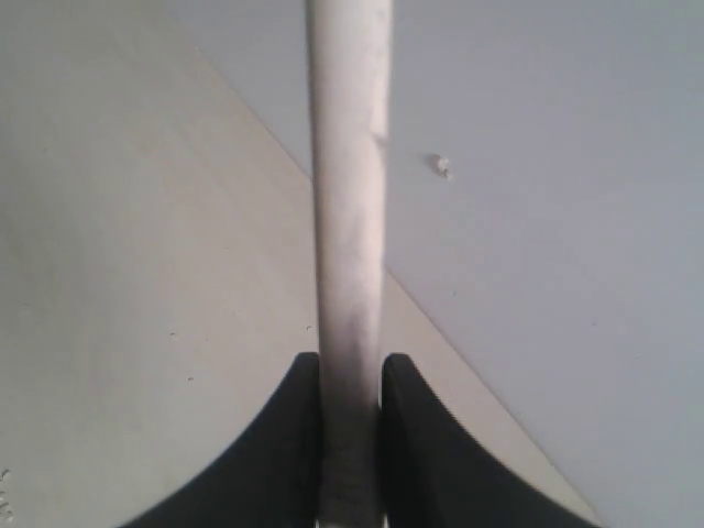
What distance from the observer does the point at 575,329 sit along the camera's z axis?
1.370 feet

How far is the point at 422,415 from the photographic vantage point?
0.09 m

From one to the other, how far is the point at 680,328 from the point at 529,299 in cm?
10.6

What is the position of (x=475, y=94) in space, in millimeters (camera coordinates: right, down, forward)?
(94, -112, 410)

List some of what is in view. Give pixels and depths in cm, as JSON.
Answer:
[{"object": "brush", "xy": [350, 198], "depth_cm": 7.9}]

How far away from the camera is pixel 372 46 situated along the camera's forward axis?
72mm

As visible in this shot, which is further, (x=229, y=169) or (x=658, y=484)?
(x=229, y=169)

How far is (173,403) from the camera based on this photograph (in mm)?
369

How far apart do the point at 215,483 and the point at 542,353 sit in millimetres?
420

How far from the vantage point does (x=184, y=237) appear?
46.5 centimetres

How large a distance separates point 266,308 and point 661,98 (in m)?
0.32

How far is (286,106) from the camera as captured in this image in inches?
22.43

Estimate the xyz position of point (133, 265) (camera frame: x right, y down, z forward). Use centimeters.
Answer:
(-16.9, 1.8, 42.6)

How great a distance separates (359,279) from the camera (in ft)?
0.28

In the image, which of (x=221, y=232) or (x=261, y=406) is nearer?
(x=261, y=406)

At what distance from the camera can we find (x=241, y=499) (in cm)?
6.5

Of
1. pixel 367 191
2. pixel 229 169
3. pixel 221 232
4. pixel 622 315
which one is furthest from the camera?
pixel 229 169

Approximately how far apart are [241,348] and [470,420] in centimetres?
20.8
